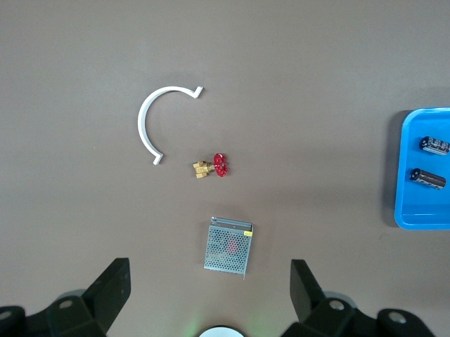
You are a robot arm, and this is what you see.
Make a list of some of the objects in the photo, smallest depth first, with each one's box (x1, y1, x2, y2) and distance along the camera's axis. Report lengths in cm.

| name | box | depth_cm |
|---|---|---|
| black cylindrical capacitor | [420, 136, 450, 156] | 56.2 |
| black cylindrical capacitor | [410, 168, 446, 190] | 58.0 |
| white curved plastic part | [138, 86, 203, 165] | 59.2 |
| brass valve | [193, 153, 228, 178] | 60.5 |
| blue plastic tray | [394, 107, 450, 230] | 61.6 |
| metal power supply | [204, 217, 253, 277] | 62.5 |

